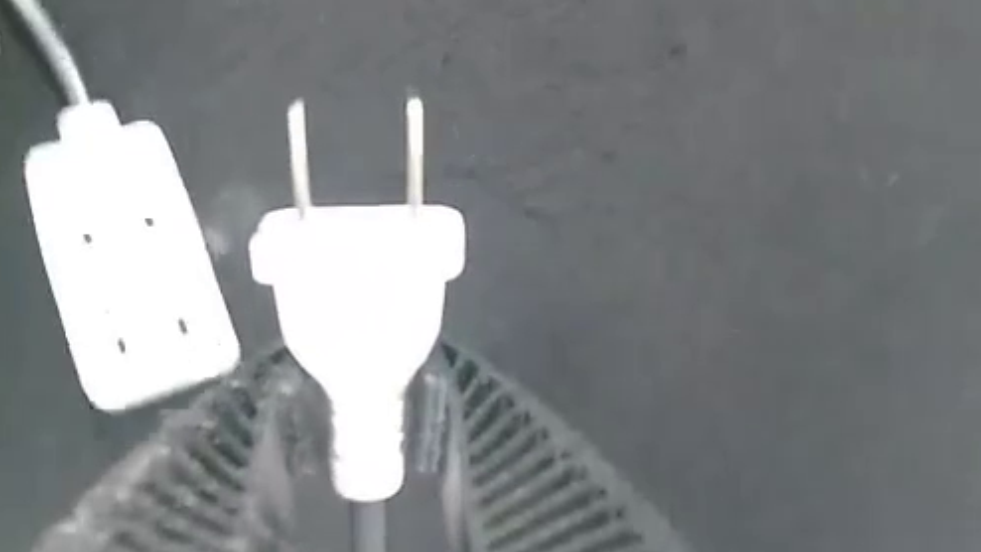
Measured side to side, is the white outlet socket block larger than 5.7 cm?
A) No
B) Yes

A

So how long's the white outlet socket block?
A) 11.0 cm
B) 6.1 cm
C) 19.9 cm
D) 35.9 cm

B

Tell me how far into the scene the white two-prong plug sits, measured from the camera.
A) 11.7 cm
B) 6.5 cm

A

